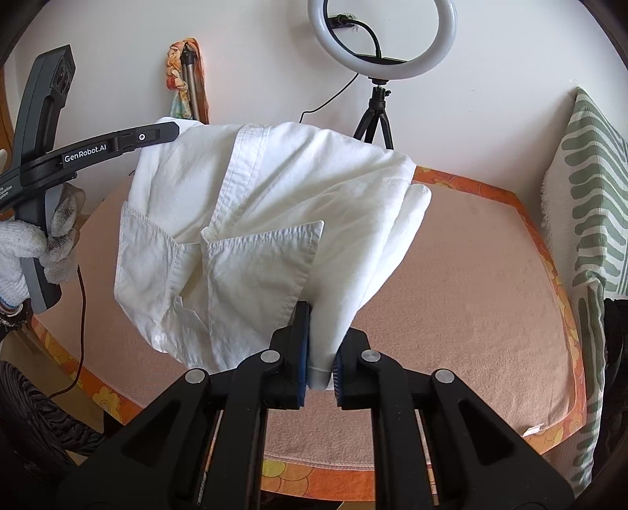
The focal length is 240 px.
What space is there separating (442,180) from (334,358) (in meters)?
0.56

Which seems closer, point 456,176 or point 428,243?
point 428,243

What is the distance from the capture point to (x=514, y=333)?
0.25 meters

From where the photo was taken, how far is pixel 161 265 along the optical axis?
14.6 cm

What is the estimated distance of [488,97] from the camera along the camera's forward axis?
36.6 centimetres

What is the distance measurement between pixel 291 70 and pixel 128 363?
0.61 m

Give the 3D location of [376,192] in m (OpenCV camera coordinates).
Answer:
(0.033, -0.030, 0.125)

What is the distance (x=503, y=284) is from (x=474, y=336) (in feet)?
0.43

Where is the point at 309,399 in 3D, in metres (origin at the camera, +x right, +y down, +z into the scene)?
(-0.006, 0.158, 0.217)

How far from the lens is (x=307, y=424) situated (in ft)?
0.65

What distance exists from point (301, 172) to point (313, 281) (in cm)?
7.7

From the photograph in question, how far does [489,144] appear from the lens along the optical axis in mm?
451

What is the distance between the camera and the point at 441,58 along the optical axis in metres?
0.25

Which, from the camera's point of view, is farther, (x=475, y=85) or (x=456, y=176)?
(x=456, y=176)

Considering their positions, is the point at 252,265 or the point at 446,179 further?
the point at 446,179

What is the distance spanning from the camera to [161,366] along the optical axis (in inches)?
8.76

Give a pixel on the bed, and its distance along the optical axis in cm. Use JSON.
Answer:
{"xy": [471, 298], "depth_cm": 29.9}

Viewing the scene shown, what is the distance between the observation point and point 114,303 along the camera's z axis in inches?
10.72
